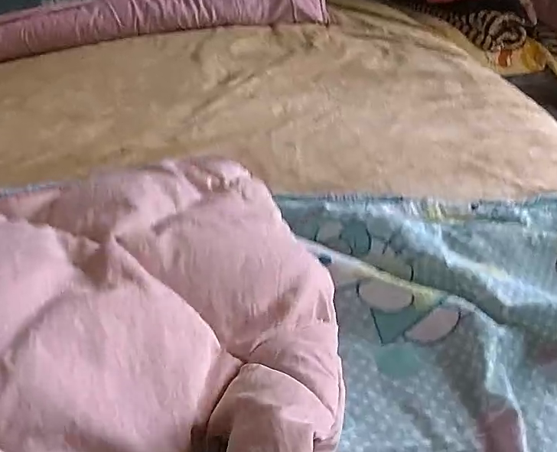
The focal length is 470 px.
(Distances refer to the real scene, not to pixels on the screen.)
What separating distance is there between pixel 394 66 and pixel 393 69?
0.068ft

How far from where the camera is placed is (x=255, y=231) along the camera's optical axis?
161 millimetres

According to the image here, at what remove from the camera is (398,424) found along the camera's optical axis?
0.188 meters

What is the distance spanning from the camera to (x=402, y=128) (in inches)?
18.43

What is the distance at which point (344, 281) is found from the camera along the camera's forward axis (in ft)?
0.799

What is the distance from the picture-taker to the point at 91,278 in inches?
5.17

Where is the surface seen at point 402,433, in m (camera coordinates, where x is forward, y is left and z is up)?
(0.184, -0.055, -0.087)

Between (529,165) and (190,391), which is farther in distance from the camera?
(529,165)

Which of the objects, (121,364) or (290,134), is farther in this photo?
(290,134)

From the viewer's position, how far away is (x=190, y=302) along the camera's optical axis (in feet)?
0.439

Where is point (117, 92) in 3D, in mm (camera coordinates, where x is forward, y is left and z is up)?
(568, 201, 181)

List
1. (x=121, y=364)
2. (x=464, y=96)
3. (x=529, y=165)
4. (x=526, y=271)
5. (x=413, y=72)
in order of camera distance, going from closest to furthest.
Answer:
1. (x=121, y=364)
2. (x=526, y=271)
3. (x=529, y=165)
4. (x=464, y=96)
5. (x=413, y=72)

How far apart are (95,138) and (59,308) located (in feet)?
1.210

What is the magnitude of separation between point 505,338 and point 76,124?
46.3 cm

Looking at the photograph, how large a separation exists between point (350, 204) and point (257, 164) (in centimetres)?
11.8

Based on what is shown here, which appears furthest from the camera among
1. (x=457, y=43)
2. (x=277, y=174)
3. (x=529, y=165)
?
(x=457, y=43)

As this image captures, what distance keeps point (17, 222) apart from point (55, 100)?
48.6 cm

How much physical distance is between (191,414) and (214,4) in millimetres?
922

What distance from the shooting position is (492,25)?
112.1cm

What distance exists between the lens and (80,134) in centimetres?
45.8

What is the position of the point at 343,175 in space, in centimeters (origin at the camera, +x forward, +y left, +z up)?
(38.0, -5.2, 4.2)

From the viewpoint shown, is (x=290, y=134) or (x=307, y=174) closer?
(x=307, y=174)

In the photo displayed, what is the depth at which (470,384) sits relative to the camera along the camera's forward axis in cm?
19.9
